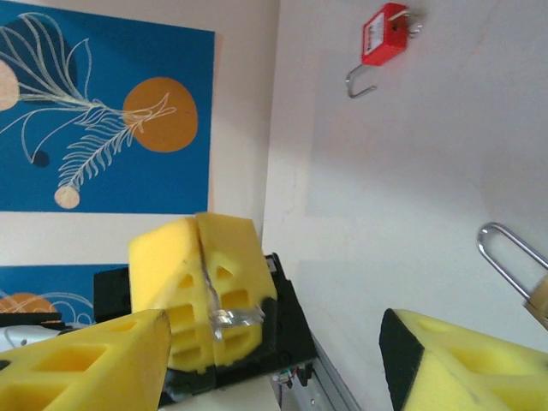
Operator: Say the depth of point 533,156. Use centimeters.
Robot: 18.5cm
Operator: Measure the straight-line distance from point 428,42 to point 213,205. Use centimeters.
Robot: 61.5cm
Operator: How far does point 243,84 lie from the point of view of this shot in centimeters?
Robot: 75.9cm
